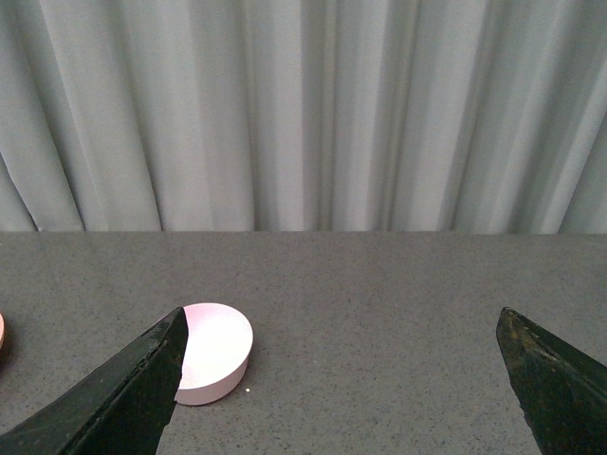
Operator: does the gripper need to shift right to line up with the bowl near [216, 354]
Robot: Nope
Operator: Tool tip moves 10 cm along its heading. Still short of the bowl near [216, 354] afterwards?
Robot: Yep
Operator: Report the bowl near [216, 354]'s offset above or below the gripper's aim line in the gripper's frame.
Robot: Down by 28.6 cm
